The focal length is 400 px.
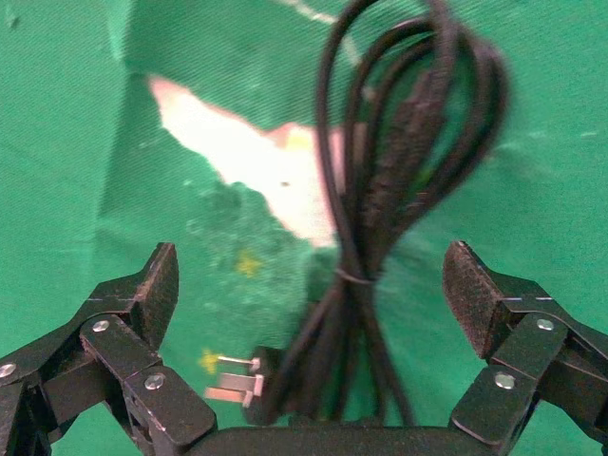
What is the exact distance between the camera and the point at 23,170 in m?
0.209

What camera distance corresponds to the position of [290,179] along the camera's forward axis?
190 millimetres

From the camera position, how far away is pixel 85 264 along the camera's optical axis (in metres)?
0.217

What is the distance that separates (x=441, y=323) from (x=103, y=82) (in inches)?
7.83

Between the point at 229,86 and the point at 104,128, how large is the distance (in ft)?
0.226

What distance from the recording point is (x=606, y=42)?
0.534 feet

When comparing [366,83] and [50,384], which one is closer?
[50,384]

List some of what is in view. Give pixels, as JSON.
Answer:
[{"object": "cord", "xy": [387, 191]}]

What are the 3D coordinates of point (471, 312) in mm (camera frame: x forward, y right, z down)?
(136, 54, 27)

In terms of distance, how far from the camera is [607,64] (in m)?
0.164

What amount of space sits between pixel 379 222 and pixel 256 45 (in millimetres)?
95

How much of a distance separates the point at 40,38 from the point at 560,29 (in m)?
0.229

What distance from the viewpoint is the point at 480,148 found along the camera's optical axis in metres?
0.166

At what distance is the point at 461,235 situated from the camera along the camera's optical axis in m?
0.185

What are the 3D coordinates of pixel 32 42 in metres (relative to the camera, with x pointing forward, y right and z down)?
(0.196, -0.134, -0.092)

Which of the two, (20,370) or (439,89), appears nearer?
(20,370)

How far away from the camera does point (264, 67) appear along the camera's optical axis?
180mm

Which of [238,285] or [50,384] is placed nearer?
[50,384]
